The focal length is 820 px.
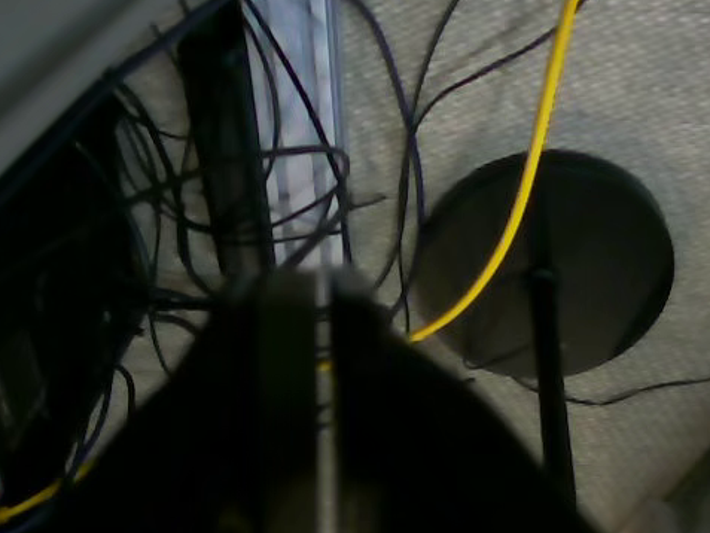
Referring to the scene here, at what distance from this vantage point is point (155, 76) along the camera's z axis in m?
0.651

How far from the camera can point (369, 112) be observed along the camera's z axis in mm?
671

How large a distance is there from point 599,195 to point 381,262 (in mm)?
191

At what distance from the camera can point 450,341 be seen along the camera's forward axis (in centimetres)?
75.3

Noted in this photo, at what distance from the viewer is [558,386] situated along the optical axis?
0.637m

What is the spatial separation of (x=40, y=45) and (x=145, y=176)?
49.4cm

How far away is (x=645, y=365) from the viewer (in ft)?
2.521

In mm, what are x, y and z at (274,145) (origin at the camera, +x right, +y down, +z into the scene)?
(-65, -93, 658)

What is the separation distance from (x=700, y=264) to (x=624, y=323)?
7.8 cm

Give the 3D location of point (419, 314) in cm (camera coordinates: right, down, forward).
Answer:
(5.7, 4.6, 74.5)

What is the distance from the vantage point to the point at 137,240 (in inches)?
28.56

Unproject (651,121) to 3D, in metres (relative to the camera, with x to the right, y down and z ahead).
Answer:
(0.224, -0.107, 0.651)

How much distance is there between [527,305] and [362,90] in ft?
0.757

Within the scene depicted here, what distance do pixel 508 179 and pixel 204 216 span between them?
0.834 feet

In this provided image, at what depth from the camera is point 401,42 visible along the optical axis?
0.642 metres

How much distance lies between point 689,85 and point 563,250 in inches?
5.99

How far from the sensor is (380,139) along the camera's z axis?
68.1 centimetres

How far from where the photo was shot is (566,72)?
0.640 meters
